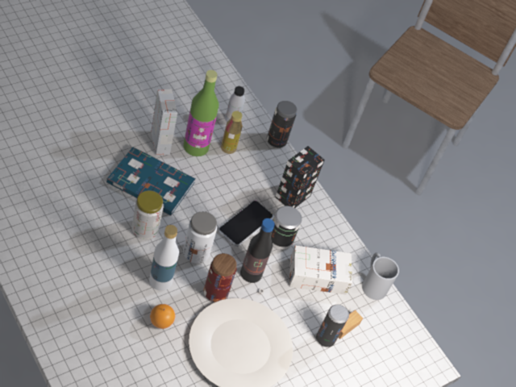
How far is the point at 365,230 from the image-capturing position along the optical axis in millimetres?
3790

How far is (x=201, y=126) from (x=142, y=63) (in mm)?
413

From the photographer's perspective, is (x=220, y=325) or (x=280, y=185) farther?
(x=280, y=185)

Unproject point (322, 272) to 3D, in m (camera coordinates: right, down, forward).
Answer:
(0.169, 0.207, 2.418)

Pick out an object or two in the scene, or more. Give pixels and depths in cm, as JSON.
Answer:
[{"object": "box", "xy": [320, 270], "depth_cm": 242.0}]

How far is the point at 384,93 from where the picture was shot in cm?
431.2

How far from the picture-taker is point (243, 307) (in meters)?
2.364

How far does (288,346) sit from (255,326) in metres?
0.098

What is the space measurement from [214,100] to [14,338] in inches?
49.60

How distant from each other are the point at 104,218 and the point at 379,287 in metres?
0.756

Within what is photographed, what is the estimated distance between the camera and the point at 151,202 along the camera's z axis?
2362 mm

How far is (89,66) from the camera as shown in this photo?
2.792 meters

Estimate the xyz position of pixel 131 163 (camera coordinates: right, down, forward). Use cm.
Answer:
(-35.3, -8.5, 257.3)

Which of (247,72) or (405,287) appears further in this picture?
(247,72)

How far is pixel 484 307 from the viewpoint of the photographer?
3667 mm

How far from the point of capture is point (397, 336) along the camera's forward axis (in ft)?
7.923

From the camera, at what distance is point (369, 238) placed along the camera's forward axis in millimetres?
3769
